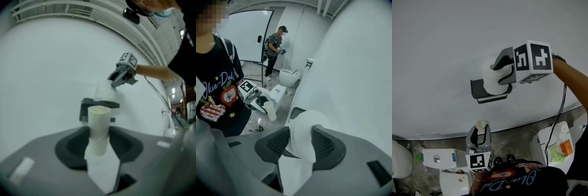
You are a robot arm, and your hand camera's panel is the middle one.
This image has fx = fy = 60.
Where along the depth axis is the point at (x=311, y=52), counting from the camera? [m] Roughly is fine. Leave out the unit. 1.48
I want the depth gap: how far behind the point at (x=273, y=139) is the point at (x=341, y=85)? [m] Roughly is fine. Leave out the unit. 0.07
How long would a straight line from the point at (x=336, y=107) to the point at (x=321, y=131) be? [m] Roughly is fine. Leave out the unit. 0.10
Please report the distance between the lens and the point at (x=331, y=52). [m] Roughly is fine. Leave out the unit. 0.26
the depth at the point at (x=336, y=107)? [m] Roughly is fine. Leave out the unit. 0.13
